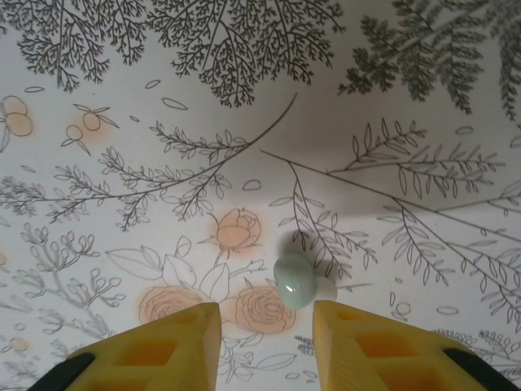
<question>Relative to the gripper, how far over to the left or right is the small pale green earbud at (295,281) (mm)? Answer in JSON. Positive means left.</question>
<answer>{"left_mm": -10}</answer>
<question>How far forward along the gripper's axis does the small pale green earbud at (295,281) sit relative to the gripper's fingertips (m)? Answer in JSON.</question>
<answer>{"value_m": 0.020}</answer>
